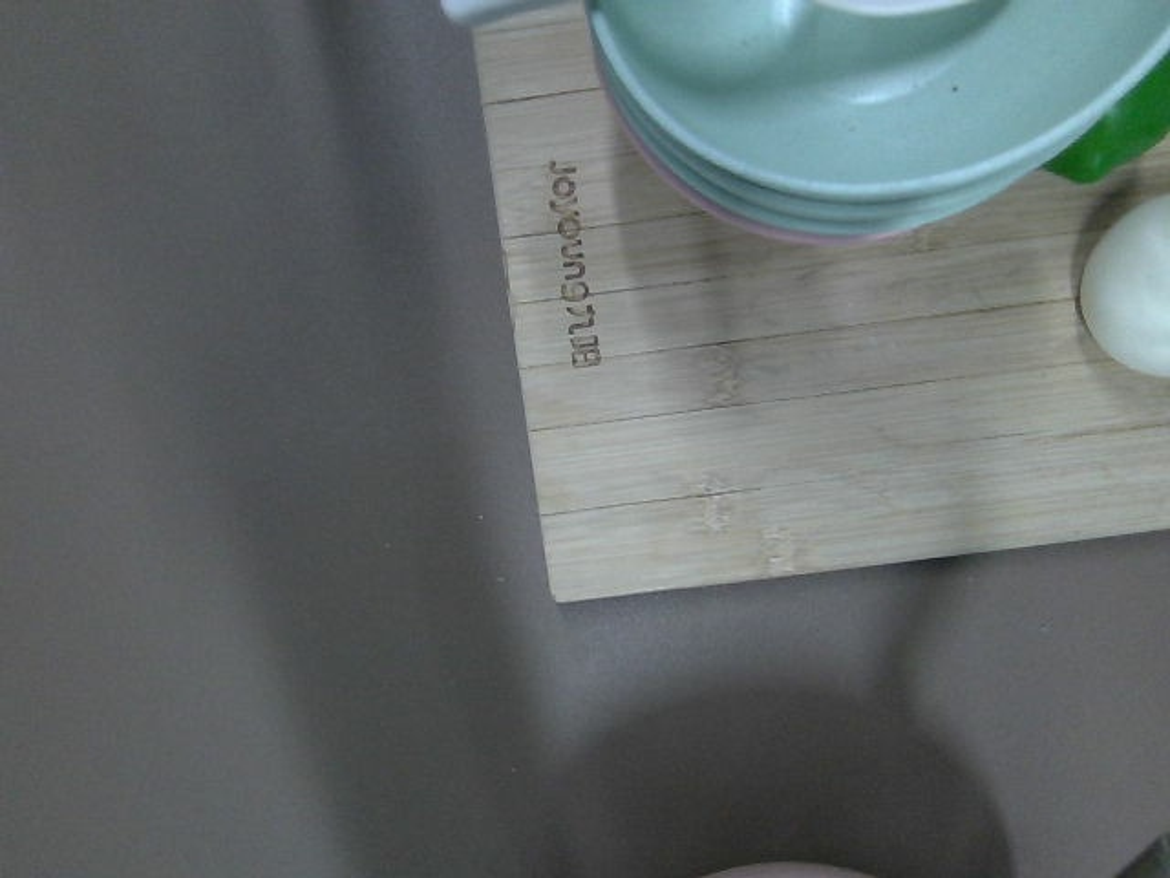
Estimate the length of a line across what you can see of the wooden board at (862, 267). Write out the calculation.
Physical size ≈ 20.2 cm
Endpoints: (512, 311), (1097, 239)
Apparent size = √((1097 - 512)² + (311 - 239)²) = 589 px
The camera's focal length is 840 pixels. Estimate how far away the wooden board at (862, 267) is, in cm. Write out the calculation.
Depth = focal length × physical size / apparent size = 840 × 20.2 / 589 = 28.8 cm
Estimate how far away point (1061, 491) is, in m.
0.299
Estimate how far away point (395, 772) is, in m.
0.334
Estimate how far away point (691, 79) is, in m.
0.223
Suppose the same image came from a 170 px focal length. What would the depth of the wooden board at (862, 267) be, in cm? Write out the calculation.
Depth = focal length × physical size / apparent size = 170 × 20.2 / 589 = 5.8 cm
